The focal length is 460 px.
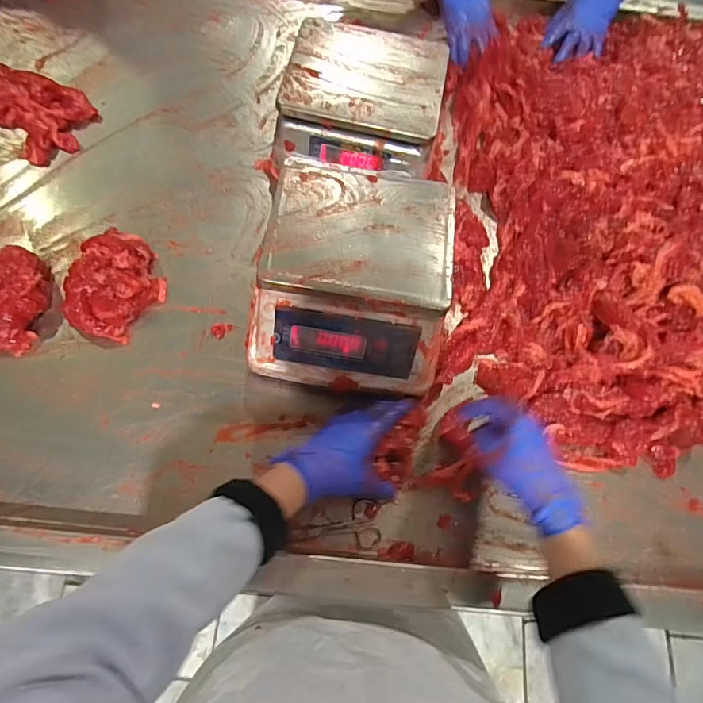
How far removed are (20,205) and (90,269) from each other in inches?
8.02

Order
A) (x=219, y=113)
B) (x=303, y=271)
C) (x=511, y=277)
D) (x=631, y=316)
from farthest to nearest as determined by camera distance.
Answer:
(x=219, y=113)
(x=511, y=277)
(x=631, y=316)
(x=303, y=271)

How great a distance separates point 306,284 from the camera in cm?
49.0

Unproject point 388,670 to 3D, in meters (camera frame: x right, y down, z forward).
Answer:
(0.027, 0.230, 0.333)

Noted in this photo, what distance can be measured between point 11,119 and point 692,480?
108.5 centimetres

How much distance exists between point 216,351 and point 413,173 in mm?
379

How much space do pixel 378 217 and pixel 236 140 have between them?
14.17 inches

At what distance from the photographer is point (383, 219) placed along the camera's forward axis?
1.718 feet

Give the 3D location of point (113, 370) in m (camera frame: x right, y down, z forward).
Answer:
(-0.296, 0.024, 0.575)

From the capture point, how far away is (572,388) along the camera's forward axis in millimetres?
581

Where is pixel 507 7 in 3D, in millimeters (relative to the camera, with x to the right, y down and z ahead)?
(300, -663, 893)

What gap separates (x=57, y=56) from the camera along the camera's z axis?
762 millimetres

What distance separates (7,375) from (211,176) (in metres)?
0.39

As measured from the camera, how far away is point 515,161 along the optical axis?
715 millimetres

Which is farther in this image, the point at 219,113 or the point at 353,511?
the point at 219,113

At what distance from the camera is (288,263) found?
0.49 metres

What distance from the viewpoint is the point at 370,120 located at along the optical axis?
63.6 cm

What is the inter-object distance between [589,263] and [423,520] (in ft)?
1.33

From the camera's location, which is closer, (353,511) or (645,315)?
(353,511)

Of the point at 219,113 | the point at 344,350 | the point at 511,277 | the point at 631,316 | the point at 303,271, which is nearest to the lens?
the point at 303,271

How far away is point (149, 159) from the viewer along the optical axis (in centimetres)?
70.9

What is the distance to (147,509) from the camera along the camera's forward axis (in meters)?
0.51

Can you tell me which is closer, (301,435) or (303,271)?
(303,271)
